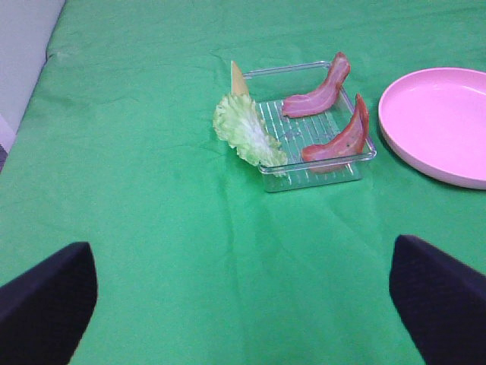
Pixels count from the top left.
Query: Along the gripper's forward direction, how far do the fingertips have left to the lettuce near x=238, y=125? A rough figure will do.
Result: It's 0.32 metres.
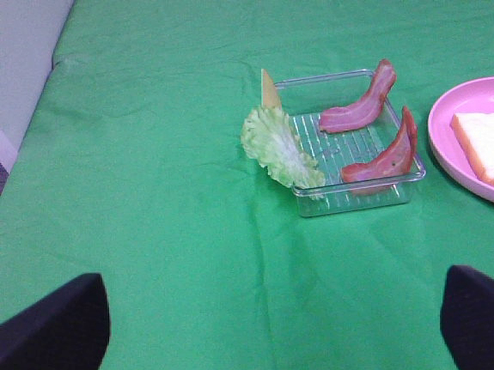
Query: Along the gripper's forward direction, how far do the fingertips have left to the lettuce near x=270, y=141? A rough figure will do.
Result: It's 0.32 metres.
